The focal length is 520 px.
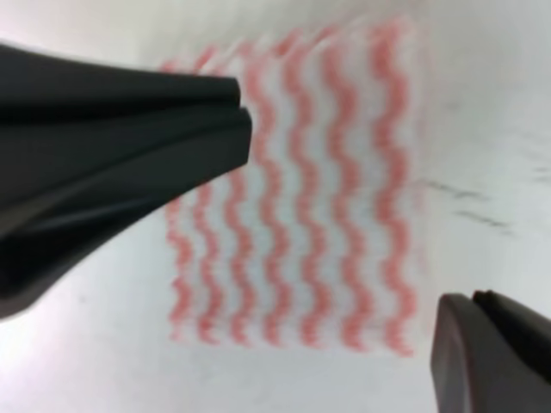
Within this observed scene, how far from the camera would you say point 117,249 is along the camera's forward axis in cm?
22.6

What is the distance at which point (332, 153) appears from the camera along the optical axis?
0.180 metres

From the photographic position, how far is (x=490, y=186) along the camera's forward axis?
0.548 feet

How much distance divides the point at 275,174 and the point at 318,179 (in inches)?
0.63

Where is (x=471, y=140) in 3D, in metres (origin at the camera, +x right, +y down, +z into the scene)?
(0.065, -0.026, 0.166)

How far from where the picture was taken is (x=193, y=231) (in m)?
0.207

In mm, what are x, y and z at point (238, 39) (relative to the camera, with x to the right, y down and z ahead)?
(-9, -64, 185)

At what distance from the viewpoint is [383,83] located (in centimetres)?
17.0

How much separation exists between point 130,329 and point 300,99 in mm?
127

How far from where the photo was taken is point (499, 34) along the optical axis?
0.156 meters

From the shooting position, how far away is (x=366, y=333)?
19.1cm

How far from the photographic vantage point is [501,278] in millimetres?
172

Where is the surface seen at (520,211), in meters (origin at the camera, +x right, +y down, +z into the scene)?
(0.080, -0.003, 0.166)

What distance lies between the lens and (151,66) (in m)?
0.200

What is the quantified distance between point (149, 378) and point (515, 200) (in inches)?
6.59

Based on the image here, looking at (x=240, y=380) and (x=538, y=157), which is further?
(x=240, y=380)

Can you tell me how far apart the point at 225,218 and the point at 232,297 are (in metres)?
0.032

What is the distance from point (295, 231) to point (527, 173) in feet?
0.253

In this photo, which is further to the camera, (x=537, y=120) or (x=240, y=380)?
(x=240, y=380)

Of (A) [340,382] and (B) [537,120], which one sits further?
(A) [340,382]
